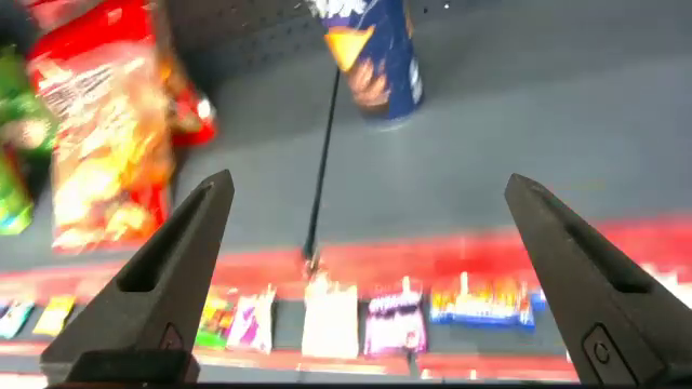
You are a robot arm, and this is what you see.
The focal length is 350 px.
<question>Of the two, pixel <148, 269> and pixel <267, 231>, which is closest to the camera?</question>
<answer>pixel <148, 269></answer>
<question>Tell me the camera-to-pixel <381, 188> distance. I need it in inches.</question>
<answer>12 in</answer>
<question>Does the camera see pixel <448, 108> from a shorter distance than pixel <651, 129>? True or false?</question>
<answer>false</answer>
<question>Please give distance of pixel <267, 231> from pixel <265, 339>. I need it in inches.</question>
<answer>18 in</answer>
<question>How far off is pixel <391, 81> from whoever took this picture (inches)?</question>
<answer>12 in</answer>
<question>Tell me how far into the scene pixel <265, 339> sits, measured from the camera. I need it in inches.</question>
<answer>28 in</answer>
